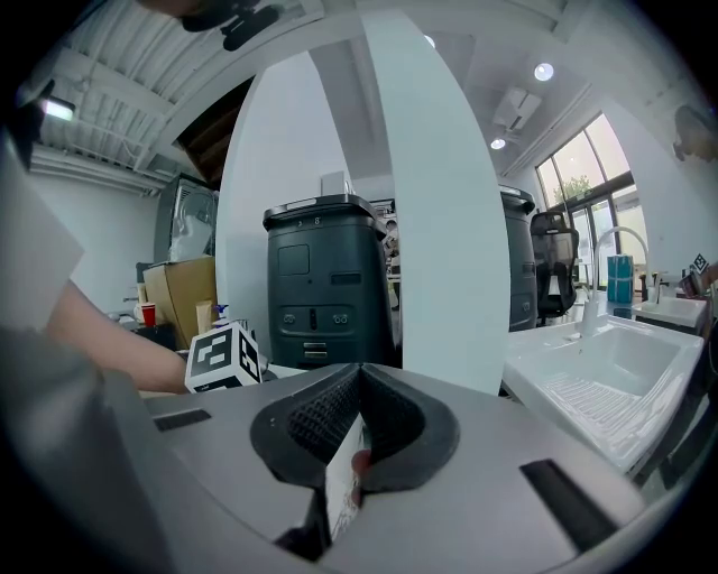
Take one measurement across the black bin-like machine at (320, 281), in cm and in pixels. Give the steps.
True span ~ 52.7 cm
Edge pixels: (268, 286), (385, 277)
Apparent span = sqrt((385 - 268)**2 + (286 - 277)**2) = 117 px
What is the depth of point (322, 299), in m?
0.671
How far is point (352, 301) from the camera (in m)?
0.662
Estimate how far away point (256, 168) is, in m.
0.827
